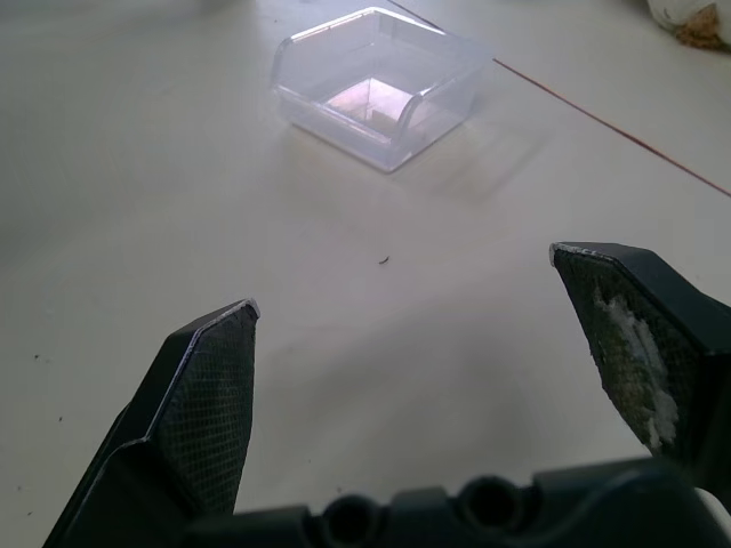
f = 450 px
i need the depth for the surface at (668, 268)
~7.2 cm.
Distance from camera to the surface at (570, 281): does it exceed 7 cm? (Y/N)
Y.
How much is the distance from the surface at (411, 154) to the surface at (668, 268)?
~17.1 cm.
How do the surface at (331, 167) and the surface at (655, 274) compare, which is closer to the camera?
The surface at (655, 274).
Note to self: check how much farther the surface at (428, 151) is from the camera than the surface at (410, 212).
~3.2 cm.
